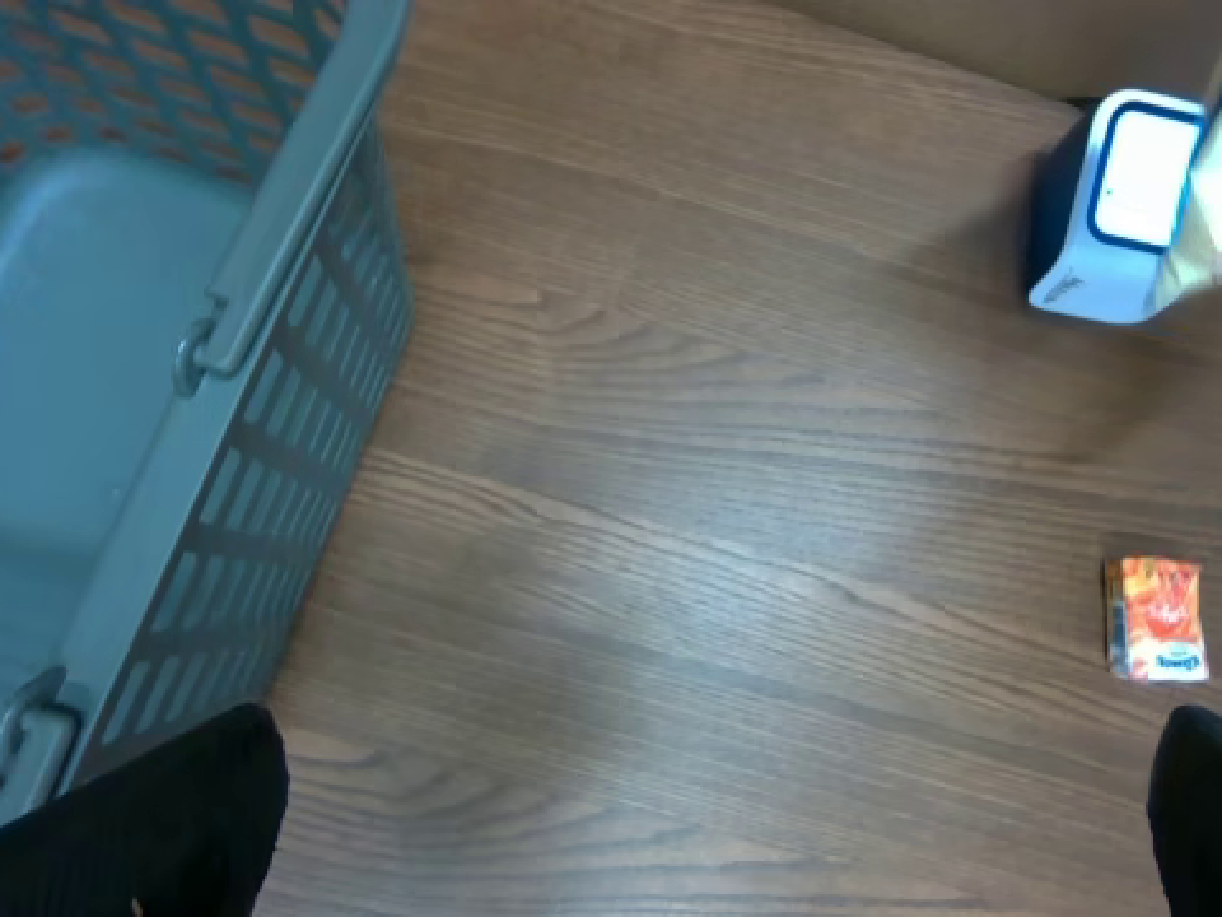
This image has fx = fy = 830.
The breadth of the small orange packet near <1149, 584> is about 5 centimeters.
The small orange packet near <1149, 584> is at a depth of 51 centimeters.
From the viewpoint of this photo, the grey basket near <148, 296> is 47 centimeters away.
